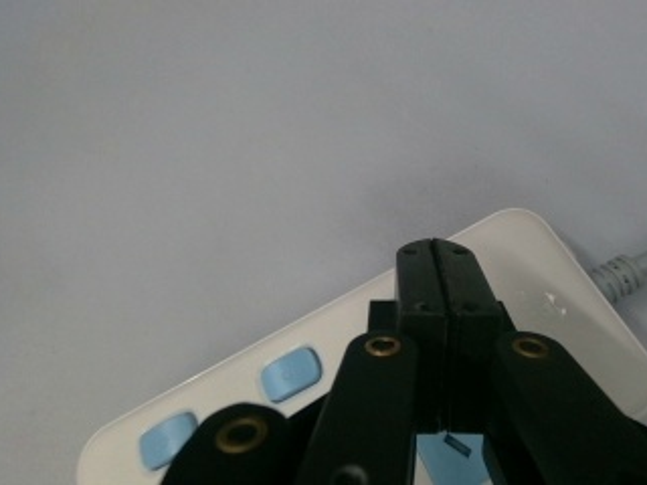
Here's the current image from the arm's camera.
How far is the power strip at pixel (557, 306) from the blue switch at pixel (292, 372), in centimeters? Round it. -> 8 cm
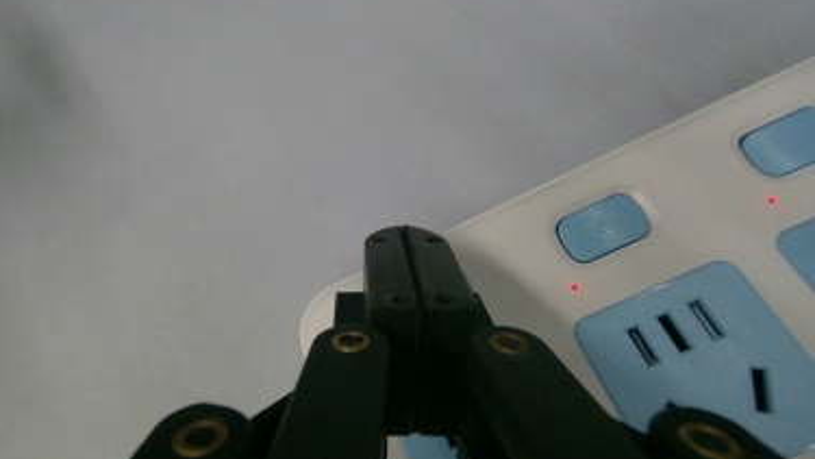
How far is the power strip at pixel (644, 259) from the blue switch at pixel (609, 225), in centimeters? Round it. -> 1 cm
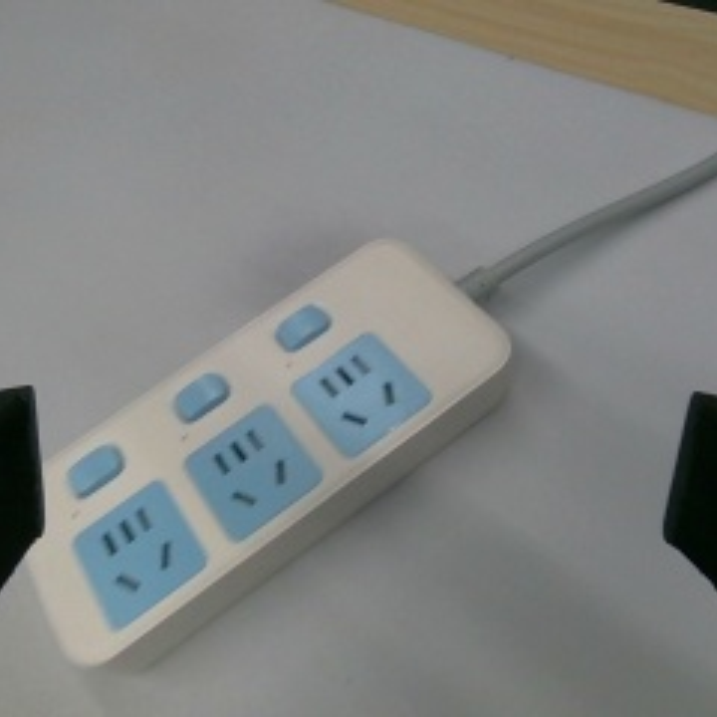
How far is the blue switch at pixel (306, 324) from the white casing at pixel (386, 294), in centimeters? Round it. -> 3 cm
